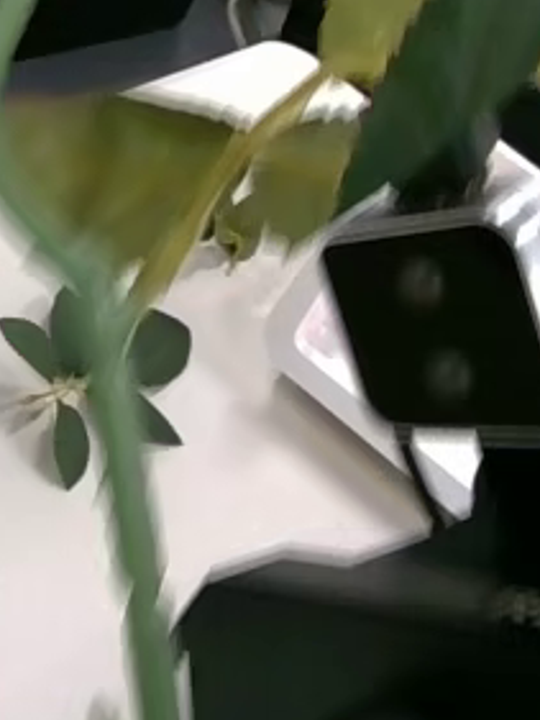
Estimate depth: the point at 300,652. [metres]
The camera is 0.182 metres from the point at 300,652.
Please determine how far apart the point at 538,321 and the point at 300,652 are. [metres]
approx 0.069 metres
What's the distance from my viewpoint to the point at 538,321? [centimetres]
17.4 centimetres or so.
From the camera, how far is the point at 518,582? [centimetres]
The depth is 19.2 centimetres.
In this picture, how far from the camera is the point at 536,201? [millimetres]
Roughly 174 millimetres.
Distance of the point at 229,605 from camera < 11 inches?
yes
